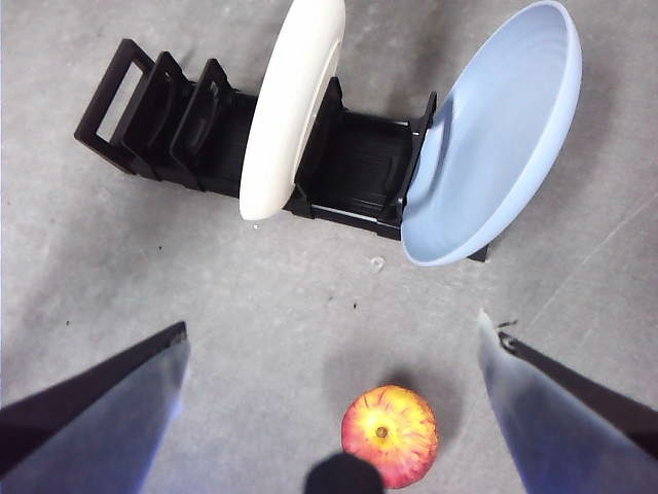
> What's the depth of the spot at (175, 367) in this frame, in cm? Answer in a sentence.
From the lens, the spot at (175, 367) is about 10.2 centimeters away.
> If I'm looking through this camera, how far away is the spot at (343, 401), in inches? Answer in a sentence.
The estimated depth of the spot at (343, 401) from the camera is 15.6 inches.
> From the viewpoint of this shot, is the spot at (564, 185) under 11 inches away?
No
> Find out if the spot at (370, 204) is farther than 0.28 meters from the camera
Yes
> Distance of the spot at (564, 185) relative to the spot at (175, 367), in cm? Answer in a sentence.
The direct distance between the spot at (175, 367) and the spot at (564, 185) works out to 39.6 centimeters.
